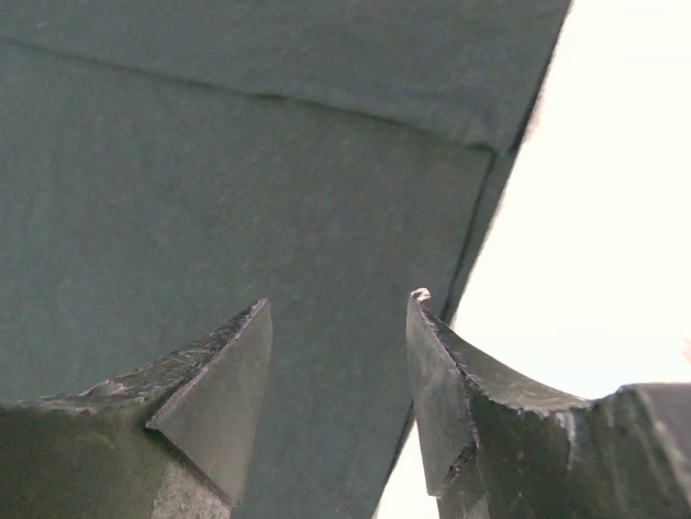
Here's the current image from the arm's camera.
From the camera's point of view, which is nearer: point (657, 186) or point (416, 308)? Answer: point (416, 308)
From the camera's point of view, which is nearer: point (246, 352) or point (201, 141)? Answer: point (246, 352)
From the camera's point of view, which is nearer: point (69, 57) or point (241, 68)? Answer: point (241, 68)
